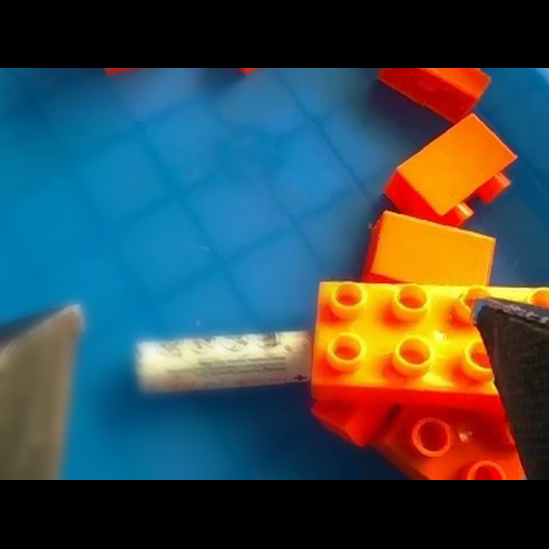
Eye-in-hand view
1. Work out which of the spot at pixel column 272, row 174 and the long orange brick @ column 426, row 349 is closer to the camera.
The nearer one is the long orange brick @ column 426, row 349.
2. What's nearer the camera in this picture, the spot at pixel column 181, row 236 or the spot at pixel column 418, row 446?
The spot at pixel column 418, row 446 is nearer the lens.
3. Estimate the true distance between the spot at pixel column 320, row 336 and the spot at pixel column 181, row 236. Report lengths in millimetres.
55 mm or so.
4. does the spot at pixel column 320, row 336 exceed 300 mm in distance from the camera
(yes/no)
no
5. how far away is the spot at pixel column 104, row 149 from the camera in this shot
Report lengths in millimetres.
It's 175 mm away.
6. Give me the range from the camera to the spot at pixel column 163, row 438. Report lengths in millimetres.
Roughly 150 mm from the viewpoint.
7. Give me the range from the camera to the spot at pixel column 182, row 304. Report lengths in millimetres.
Approximately 162 mm.
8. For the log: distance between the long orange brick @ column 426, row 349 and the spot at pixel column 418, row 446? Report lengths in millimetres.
Close to 23 mm.
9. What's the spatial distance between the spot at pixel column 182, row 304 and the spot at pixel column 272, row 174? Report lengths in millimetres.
Around 48 mm.
